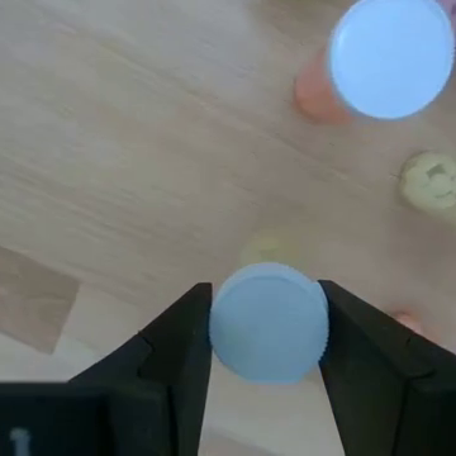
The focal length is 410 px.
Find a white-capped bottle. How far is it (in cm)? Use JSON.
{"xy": [269, 322], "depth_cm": 8.6}
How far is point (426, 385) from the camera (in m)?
0.056
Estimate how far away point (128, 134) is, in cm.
15.3
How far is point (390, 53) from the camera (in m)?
0.084
